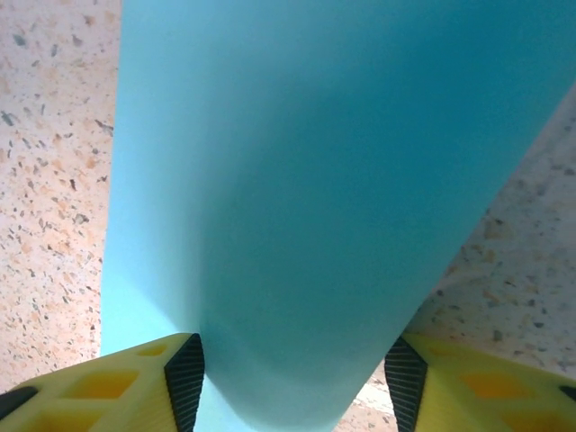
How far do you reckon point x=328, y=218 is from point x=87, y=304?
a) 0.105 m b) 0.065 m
a

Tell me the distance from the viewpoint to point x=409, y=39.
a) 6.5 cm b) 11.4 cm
a

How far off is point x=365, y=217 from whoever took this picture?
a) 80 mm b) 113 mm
a

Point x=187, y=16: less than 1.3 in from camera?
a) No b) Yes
a

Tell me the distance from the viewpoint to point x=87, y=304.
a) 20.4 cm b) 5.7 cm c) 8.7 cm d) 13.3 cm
d

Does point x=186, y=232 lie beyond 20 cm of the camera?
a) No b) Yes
a

